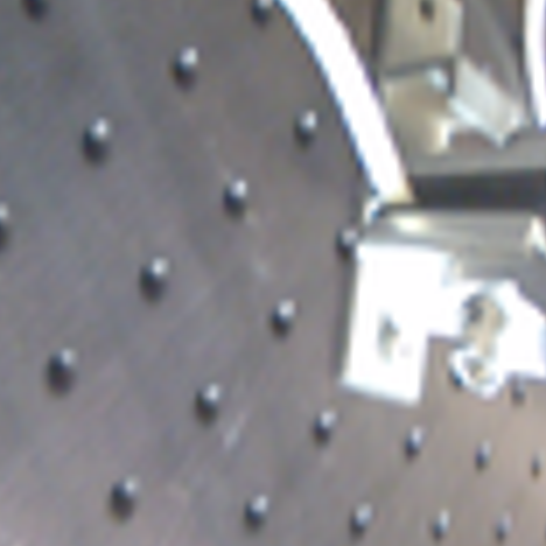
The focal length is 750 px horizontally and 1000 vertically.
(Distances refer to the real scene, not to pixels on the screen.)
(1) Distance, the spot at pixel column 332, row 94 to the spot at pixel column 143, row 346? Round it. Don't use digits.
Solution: seven centimetres
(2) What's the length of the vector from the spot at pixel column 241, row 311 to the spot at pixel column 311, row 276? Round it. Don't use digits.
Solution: two centimetres
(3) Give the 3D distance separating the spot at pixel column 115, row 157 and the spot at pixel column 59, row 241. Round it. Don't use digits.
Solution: two centimetres
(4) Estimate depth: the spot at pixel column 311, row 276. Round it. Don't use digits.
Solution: eighteen centimetres
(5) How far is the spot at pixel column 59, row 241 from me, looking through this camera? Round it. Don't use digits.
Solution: fourteen centimetres
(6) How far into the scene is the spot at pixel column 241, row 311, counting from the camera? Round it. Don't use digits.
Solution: seventeen centimetres
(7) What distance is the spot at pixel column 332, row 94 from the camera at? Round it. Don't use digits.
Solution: eighteen centimetres
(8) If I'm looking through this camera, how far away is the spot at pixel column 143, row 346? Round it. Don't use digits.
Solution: fifteen centimetres
